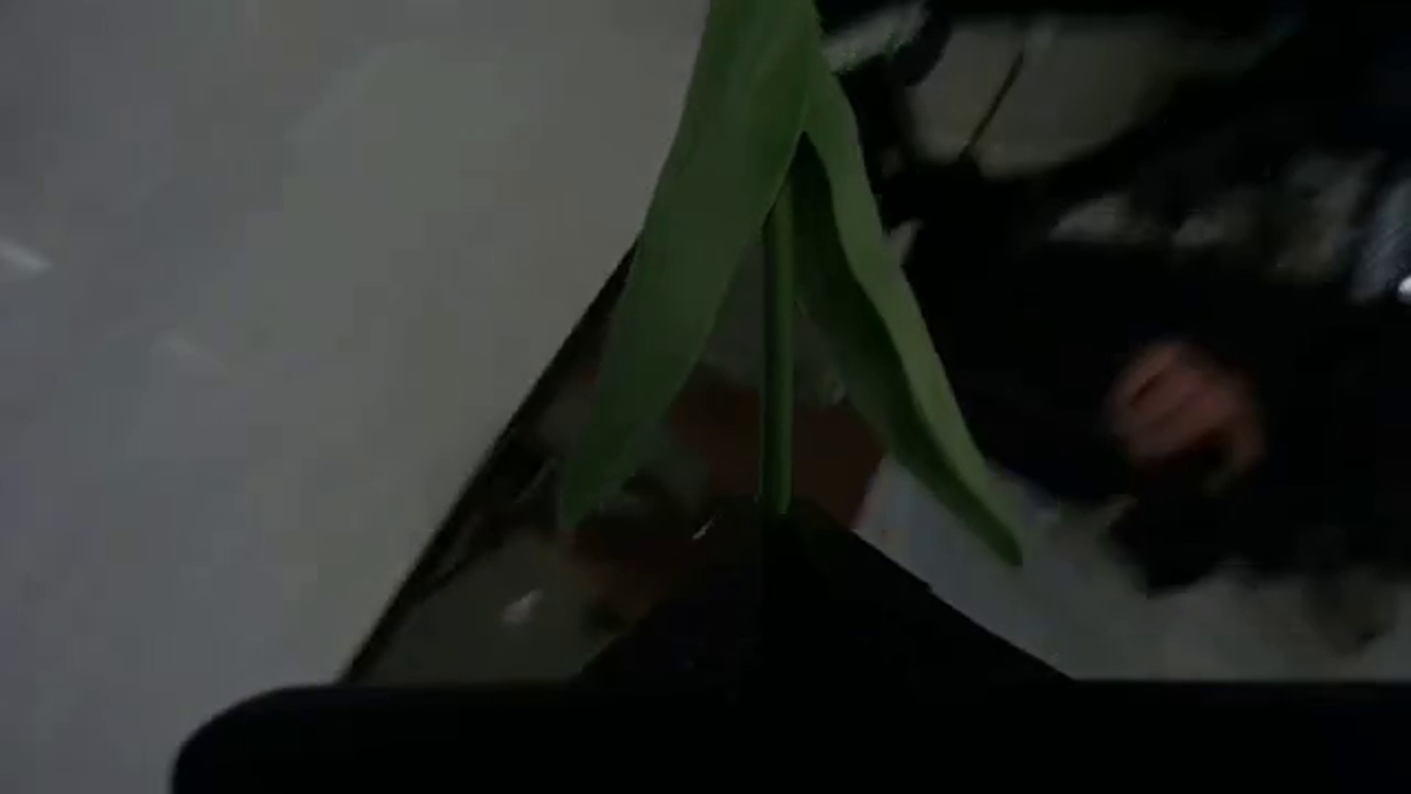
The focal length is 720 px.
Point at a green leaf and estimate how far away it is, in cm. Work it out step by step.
Location: (860, 305)
Edges: (829, 345), (917, 310)
Size in the image = sqrt((917 - 829)**2 + (345 - 310)**2) = 95 px
Real size ~ 1.5 cm
Distance from the camera = focal length * real size / size in the image = 720 * 1.5 / 95 = 11.4 cm
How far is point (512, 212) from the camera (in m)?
0.428
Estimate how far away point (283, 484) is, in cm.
38.7
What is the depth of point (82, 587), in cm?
33.4
